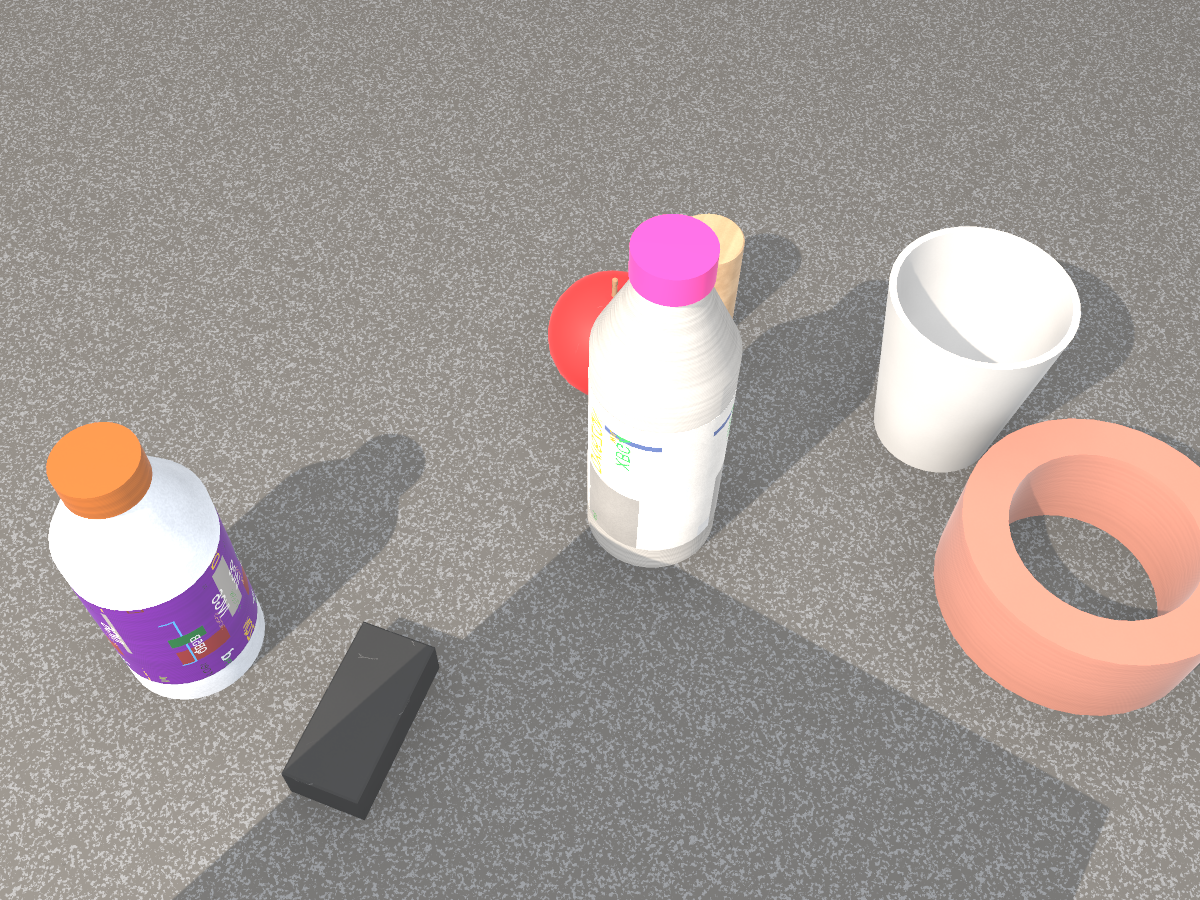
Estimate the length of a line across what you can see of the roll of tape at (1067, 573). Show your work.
Physical size ≈ 12.0 cm
Edges: (1067, 419), (1067, 711)
Size in the image = 711 − 419 = 292 px
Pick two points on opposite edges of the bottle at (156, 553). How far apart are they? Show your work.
Physical size ≈ 5.5 cm
Edges: (83, 604), (217, 512)
Size in the image = √((217 − 83)² + (604 − 512)²) = 163 px
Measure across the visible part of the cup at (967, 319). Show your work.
Physical size ≈ 10.6 cm
Edges: (878, 435), (1028, 242)
Size in the image = √((1028 − 878)² + (435 − 242)²) = 244 px
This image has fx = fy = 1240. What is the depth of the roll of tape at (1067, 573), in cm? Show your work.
Distance from the camera = focal length × physical size ÷ size in the image = 1240 × 12.0 ÷ 292 = 51.0 cm
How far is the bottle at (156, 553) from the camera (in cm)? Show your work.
Distance from the camera = focal length × physical size ÷ size in the image = 1240 × 5.5 ÷ 163 = 41.8 cm
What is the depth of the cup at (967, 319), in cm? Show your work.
Distance from the camera = focal length × physical size ÷ size in the image = 1240 × 10.6 ÷ 244 = 53.9 cm
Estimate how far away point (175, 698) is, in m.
0.494
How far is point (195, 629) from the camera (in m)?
0.455
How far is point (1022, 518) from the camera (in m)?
0.548
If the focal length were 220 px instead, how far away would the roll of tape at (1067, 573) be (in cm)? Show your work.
Distance from the camera = focal length × physical size ÷ size in the image = 220 × 12.0 ÷ 292 = 9.0 cm
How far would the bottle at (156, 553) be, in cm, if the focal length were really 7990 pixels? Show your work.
Distance from the camera = focal length × physical size ÷ size in the image = 7990 × 5.5 ÷ 163 = 269.6 cm
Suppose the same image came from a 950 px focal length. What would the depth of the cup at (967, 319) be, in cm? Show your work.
Distance from the camera = focal length × physical size ÷ size in the image = 950 × 10.6 ÷ 244 = 41.3 cm
